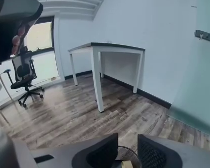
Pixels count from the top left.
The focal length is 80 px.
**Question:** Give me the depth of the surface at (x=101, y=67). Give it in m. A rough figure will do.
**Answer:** roughly 2.3 m

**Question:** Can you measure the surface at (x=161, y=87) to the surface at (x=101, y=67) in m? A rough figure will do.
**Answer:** roughly 1.7 m

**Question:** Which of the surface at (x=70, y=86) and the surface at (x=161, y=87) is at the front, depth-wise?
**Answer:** the surface at (x=161, y=87)

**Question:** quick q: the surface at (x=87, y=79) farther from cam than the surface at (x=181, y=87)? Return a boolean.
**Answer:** true

